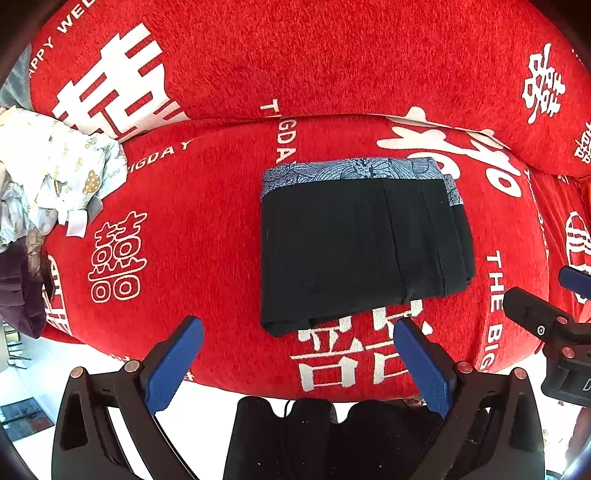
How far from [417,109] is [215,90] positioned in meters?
0.352

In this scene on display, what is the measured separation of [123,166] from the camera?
0.369m

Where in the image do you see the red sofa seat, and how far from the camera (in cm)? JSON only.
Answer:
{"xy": [192, 229], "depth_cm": 35.9}

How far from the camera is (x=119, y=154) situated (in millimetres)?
364

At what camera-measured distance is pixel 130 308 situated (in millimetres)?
338

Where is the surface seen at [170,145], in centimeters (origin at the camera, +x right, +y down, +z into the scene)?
(-25.7, -21.9, 38.2)

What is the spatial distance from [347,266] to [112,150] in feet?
1.762

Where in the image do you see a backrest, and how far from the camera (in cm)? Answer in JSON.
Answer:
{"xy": [296, 55], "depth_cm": 23.4}

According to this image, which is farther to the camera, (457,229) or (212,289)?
(212,289)

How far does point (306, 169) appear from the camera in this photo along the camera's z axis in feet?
0.912

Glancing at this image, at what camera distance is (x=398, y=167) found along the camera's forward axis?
0.262 metres

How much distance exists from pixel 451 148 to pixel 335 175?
0.279m

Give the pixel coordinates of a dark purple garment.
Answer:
(19, 295)

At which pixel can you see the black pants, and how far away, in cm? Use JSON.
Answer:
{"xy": [362, 247], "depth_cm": 25.8}

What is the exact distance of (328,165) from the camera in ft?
0.900

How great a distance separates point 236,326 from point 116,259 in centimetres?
28.7

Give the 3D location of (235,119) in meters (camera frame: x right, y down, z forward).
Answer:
(-0.113, -0.252, 0.371)

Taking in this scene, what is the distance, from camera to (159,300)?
0.340 meters

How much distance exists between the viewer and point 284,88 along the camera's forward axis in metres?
0.297

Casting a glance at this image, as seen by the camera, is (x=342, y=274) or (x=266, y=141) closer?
(x=342, y=274)
